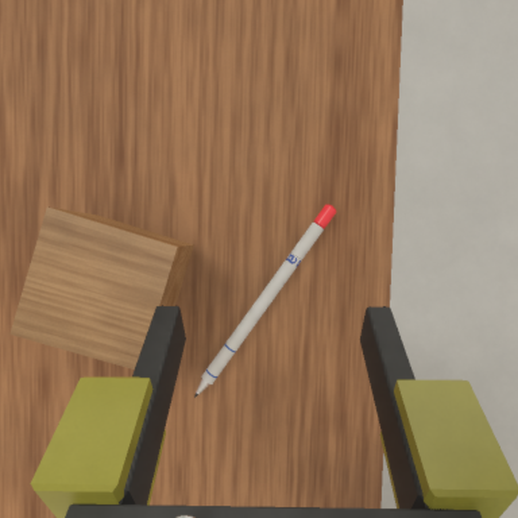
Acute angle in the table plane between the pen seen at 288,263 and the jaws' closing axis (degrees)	54
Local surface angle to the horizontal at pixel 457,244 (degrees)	0
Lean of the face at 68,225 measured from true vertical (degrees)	90
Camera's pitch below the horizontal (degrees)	86
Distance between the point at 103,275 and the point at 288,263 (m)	0.09
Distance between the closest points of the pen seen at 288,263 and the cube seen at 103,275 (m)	0.03
